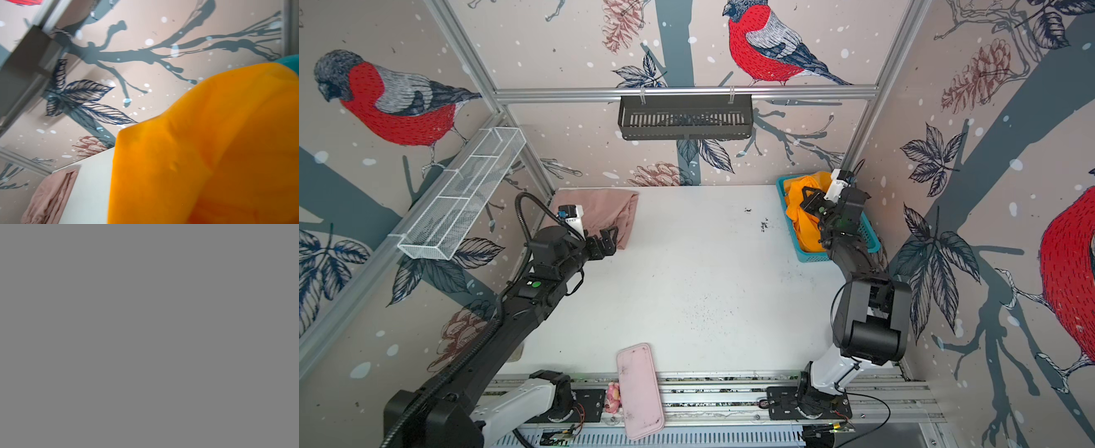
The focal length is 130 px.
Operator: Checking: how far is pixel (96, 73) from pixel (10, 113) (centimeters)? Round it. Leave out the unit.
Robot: 21
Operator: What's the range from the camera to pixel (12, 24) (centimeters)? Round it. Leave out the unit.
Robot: 27
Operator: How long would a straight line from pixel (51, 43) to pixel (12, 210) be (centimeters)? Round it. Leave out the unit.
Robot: 90
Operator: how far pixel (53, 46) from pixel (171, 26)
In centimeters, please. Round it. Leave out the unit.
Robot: 25
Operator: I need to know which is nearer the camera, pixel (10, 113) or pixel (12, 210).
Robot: pixel (10, 113)
